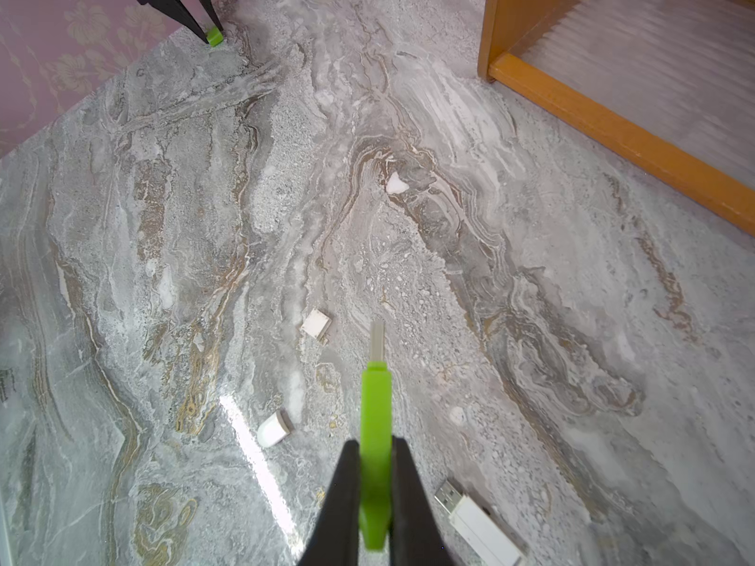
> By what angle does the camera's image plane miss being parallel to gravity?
Approx. 69 deg
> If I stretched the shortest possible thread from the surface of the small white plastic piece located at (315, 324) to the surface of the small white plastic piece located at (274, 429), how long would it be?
Approx. 5.3 cm
